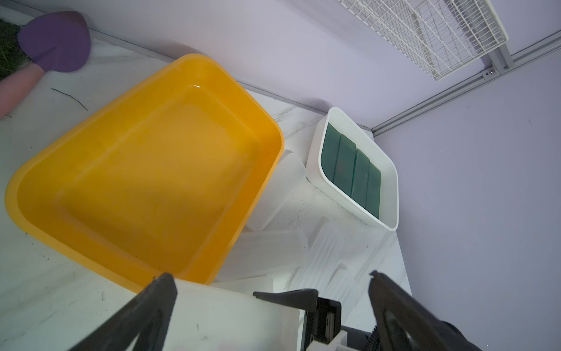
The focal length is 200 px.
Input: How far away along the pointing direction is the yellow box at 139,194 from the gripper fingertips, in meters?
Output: 0.207 meters forward.
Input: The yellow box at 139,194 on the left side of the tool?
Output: Yes.
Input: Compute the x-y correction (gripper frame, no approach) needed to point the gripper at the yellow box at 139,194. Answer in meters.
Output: 0.221 meters left, then 0.085 meters down.
